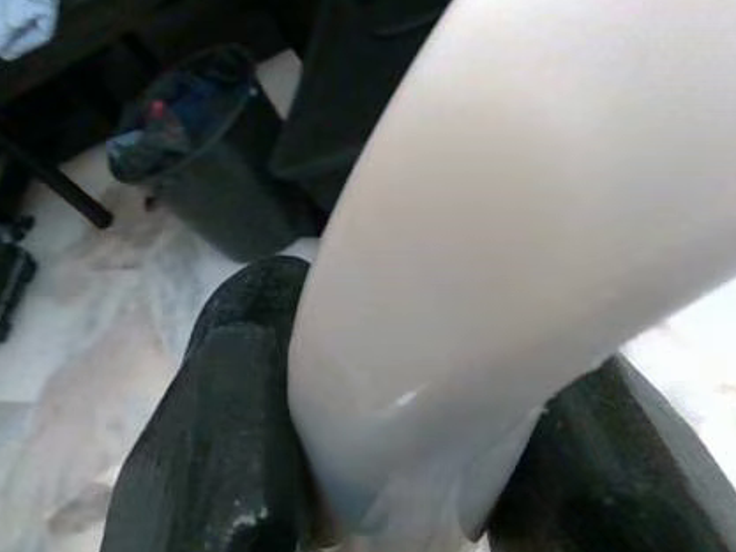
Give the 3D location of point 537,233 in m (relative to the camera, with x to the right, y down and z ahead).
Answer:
(0.017, -0.004, 0.074)

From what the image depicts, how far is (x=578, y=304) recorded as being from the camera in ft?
0.247

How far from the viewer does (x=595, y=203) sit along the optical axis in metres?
0.071

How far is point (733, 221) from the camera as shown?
0.221 feet

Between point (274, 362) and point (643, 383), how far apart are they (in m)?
0.041

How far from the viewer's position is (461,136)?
7.5cm

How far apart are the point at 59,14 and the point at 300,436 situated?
1.206 metres

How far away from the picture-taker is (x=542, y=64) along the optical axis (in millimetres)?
71

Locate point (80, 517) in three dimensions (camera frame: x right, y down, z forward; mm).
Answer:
(-456, 383, 1079)

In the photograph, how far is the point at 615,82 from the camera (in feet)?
0.223

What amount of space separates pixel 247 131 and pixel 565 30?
39.98 inches

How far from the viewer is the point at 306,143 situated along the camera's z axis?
0.934m

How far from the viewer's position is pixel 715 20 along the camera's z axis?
0.064 meters

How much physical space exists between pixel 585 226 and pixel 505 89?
0.016 meters

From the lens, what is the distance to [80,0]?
42.15 inches

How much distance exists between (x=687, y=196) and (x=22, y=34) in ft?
4.051

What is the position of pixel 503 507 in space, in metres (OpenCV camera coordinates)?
(0.013, 0.022, 0.068)
